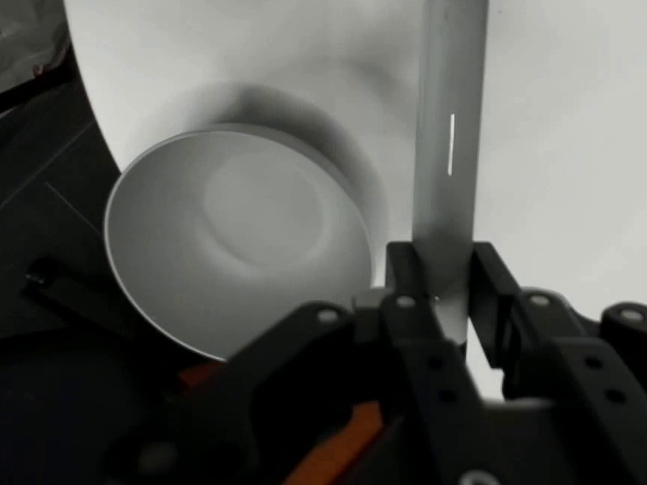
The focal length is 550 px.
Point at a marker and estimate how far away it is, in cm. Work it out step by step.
Position in the image: (451, 89)
Edges: (416, 151), (477, 156)
Size in pixels = √((477 - 416)² + (156 - 151)²) = 61 px
Actual size ≈ 1.8 cm
Distance = focal length · actual size / size in pixels = 550 · 1.8 / 61 = 16.2 cm
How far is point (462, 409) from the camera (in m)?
0.09
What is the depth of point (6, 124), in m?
1.27
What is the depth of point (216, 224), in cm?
40.3
